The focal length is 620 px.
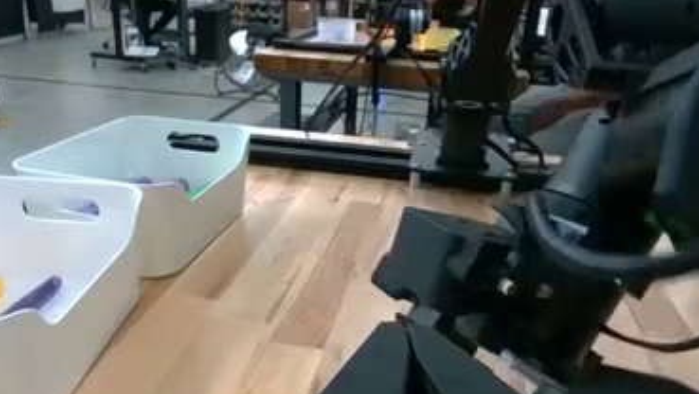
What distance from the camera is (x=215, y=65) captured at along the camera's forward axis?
16.113 feet

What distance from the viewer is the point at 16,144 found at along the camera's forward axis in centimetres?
334.2

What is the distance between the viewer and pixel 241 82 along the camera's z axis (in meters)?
4.628

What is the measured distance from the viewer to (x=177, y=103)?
432.0 centimetres

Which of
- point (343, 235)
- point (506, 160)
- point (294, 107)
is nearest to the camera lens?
point (343, 235)

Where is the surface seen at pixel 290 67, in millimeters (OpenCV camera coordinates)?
(-164, -361, 1762)

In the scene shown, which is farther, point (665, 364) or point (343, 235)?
point (343, 235)

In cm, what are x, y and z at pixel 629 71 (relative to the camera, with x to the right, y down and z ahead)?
(11.2, -5.0, 24.7)

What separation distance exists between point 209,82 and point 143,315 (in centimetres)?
474.6

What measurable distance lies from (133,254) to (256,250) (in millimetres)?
134

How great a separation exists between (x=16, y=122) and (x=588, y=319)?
408.5 centimetres

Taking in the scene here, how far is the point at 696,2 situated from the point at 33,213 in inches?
17.16

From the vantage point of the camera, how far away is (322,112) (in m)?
2.197

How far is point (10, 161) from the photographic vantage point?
10.099ft

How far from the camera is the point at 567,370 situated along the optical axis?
253 millimetres

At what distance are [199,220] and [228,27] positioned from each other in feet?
14.441

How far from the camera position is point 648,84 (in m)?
0.243

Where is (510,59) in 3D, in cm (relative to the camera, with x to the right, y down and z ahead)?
(16.7, -14.1, 64.5)

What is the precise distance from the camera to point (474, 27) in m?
0.637

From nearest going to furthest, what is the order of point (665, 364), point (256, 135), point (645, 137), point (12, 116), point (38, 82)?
1. point (645, 137)
2. point (665, 364)
3. point (256, 135)
4. point (12, 116)
5. point (38, 82)

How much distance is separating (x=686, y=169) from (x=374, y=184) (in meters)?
0.541

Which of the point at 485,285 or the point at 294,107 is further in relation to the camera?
the point at 294,107

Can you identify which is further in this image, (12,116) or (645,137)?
(12,116)
